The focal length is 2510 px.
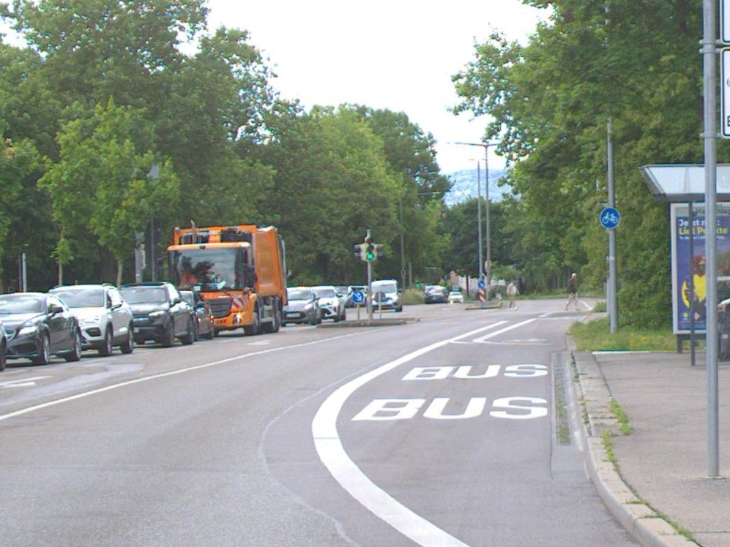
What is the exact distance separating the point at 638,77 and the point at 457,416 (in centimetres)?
1689

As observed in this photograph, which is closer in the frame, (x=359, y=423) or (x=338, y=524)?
(x=338, y=524)

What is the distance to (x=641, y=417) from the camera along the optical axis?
73.4ft

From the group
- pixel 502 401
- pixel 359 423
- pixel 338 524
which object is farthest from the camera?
pixel 502 401

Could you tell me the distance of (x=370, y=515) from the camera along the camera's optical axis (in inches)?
616

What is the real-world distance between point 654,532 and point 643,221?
119 ft

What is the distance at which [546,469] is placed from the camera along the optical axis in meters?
19.5

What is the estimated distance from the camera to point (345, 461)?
2040 centimetres

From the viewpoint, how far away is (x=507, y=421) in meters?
25.1

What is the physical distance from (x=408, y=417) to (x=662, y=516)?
1158cm

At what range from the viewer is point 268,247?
248 ft

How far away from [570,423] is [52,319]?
24.7 metres

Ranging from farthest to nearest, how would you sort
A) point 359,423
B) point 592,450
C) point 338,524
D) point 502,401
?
point 502,401
point 359,423
point 592,450
point 338,524

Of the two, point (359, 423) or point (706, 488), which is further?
point (359, 423)

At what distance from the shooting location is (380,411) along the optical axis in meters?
26.7

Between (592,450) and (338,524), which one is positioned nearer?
(338,524)

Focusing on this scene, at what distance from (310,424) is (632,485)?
829cm

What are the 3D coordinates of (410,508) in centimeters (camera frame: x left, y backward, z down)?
(-29, -1609, 150)

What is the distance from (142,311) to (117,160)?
65.9ft

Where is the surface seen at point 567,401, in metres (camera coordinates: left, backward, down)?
(-2.27, -28.05, 1.42)

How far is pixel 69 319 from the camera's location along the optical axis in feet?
158

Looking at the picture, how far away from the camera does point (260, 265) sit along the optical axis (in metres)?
74.4

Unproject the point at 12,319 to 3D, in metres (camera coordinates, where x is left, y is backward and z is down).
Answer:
(6.11, -43.93, 0.80)
